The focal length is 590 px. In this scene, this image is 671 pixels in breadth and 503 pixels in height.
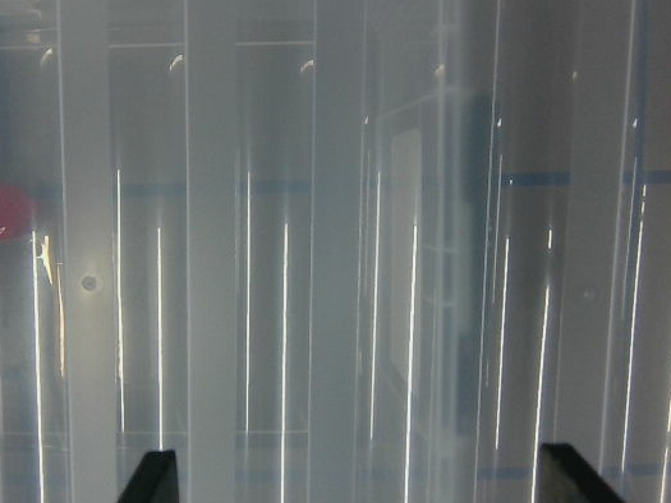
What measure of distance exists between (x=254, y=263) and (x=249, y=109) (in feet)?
0.392

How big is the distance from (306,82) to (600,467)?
15.44 inches

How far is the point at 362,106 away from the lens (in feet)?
1.477

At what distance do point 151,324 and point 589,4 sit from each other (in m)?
0.418

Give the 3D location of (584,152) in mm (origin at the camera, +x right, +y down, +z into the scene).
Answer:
(192, -77, 462)

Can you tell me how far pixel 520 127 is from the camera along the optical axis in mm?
458

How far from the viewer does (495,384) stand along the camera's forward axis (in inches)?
19.00

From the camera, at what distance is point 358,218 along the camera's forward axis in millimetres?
461

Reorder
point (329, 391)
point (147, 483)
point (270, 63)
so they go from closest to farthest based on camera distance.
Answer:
point (147, 483), point (270, 63), point (329, 391)

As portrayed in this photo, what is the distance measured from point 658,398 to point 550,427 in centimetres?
9.1

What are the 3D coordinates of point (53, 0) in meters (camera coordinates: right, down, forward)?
(-0.212, -0.189, 0.433)

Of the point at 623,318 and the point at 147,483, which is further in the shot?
the point at 623,318

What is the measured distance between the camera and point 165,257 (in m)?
0.461

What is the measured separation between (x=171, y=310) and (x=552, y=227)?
1.007 ft

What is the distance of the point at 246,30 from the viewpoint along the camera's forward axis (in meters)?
0.440

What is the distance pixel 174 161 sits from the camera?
45.1cm

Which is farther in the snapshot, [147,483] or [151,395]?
[151,395]

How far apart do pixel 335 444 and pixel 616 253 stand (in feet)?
0.889

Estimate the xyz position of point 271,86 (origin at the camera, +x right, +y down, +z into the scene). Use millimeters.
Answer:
(-49, -126, 446)

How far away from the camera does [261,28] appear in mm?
440

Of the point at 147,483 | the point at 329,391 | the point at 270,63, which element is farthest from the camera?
the point at 329,391

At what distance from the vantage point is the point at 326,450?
48.3cm

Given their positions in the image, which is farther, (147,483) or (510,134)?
(510,134)
